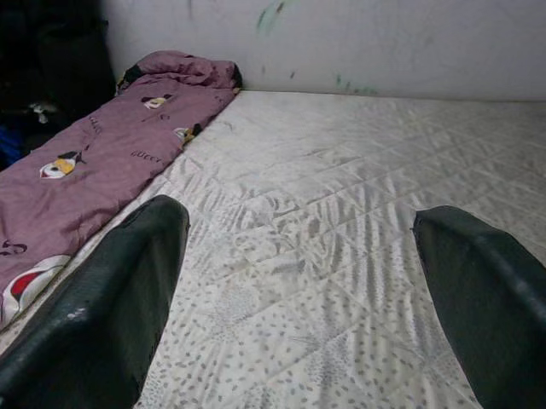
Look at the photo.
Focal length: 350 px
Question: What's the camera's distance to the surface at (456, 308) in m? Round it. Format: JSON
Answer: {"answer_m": 0.08}

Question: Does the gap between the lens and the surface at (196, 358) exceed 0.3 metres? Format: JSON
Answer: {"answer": true}

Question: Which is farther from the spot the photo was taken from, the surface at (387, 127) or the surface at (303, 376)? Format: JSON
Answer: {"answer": "surface at (387, 127)"}

